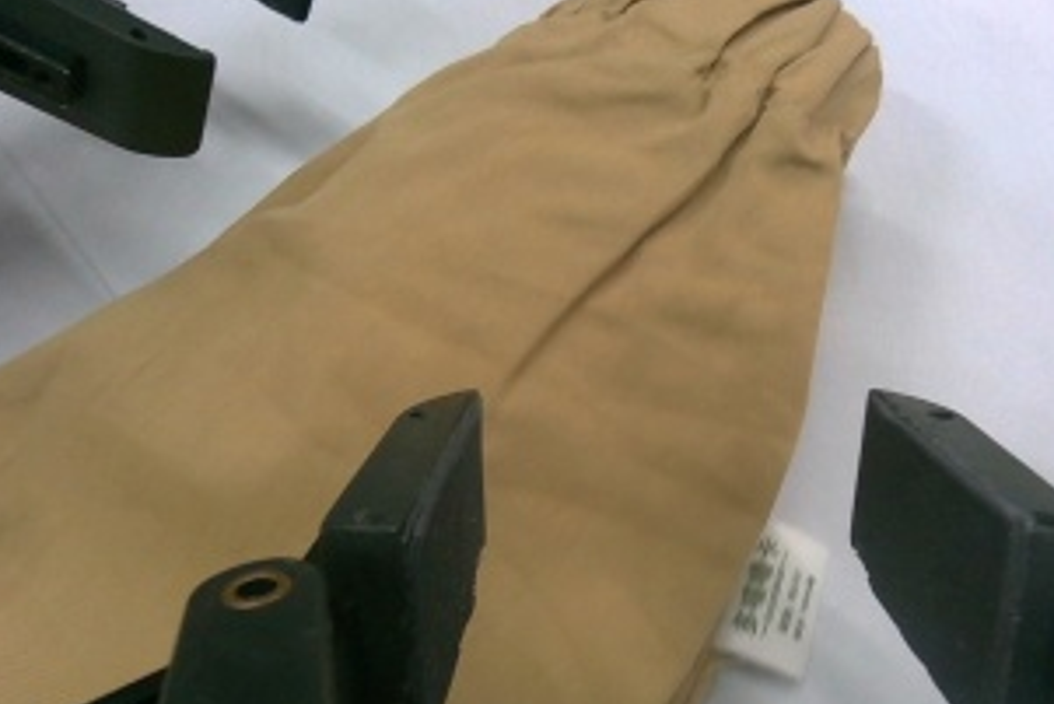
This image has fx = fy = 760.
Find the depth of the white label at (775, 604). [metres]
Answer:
0.139 m, roughly.
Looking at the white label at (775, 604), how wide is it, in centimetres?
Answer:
1.4 cm, roughly.
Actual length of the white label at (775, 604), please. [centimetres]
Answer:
Around 2.6 cm, longest side.
